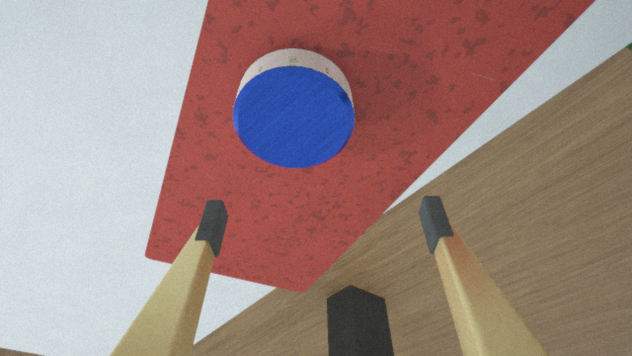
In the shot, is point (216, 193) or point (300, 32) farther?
point (216, 193)

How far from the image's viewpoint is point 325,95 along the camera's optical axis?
212 mm

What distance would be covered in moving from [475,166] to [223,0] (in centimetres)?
124.4

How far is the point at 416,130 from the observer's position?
27.5 centimetres

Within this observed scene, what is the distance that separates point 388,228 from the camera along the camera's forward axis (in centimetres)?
152.3

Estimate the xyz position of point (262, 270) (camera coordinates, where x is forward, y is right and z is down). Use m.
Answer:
(0.430, -0.070, 0.120)

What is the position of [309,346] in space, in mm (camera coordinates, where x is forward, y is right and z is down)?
(2573, -50, 1311)

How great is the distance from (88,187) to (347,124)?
10.33 inches

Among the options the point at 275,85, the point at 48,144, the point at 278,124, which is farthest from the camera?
the point at 48,144

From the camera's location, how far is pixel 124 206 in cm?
33.9

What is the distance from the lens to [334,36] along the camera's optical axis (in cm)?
22.0

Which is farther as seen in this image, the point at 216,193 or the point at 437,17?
the point at 216,193

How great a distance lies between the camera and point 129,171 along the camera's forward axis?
1.002ft

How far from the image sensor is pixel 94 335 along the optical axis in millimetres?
579

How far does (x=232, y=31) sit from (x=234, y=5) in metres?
0.016

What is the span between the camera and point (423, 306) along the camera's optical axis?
2092 millimetres

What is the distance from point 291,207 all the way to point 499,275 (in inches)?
74.26
